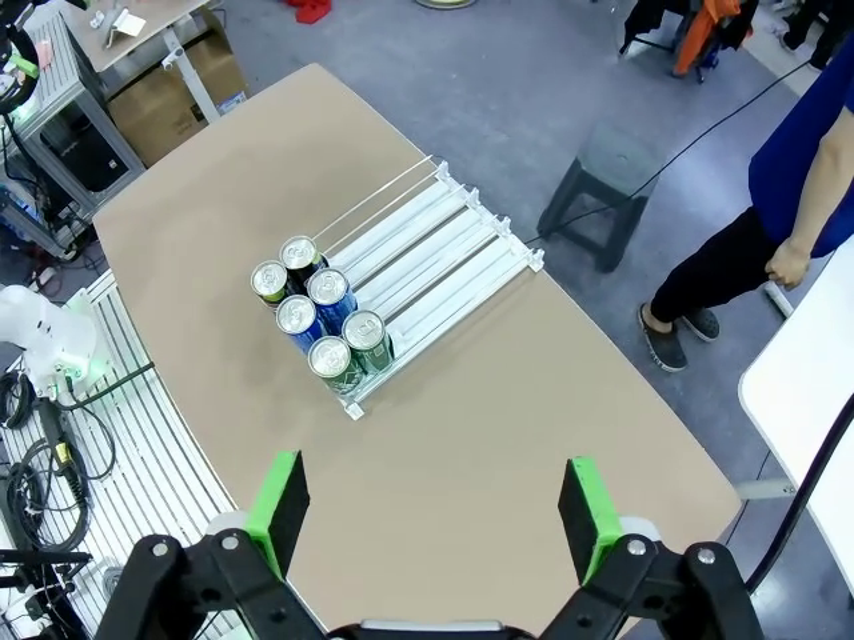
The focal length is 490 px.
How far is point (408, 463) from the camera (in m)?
0.663
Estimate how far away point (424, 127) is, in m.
1.935
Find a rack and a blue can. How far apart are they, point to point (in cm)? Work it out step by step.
Rack: pixel (441, 254), depth: about 76.1 cm
Blue can: pixel (330, 292), depth: about 59.7 cm
Gap in the image plane: about 16.1 cm
Depth gap = 76.1 - 59.7 = 16.4 cm
Straight-line distance = sqrt(gap in the image plane^2 + depth gap^2) = sqrt(16.1^2 + 16.4^2) = 23.0 cm
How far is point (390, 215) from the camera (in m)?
0.793
